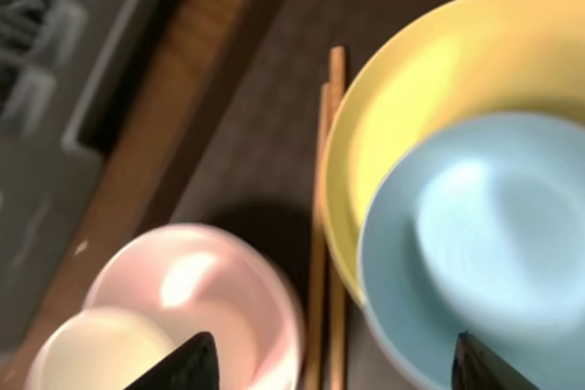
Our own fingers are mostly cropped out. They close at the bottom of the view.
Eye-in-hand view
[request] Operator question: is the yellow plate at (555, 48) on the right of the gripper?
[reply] yes
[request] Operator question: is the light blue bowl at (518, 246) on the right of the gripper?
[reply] yes
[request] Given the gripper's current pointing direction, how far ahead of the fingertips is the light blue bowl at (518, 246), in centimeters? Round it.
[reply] 12cm
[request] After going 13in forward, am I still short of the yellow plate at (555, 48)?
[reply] no
